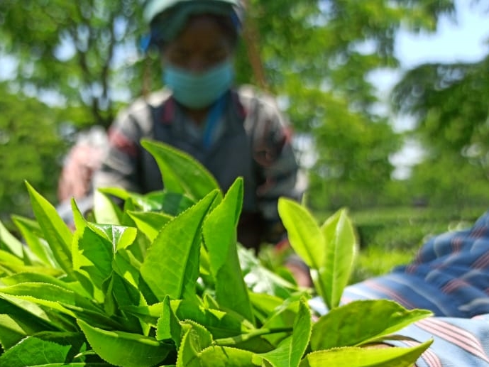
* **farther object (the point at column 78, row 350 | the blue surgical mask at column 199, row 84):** blue surgical mask at column 199, row 84
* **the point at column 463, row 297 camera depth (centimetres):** 100.7
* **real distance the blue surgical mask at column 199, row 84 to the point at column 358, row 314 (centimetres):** 95.6
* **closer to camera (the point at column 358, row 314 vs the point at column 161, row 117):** point at column 358, row 314
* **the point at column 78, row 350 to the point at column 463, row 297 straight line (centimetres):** 49.2
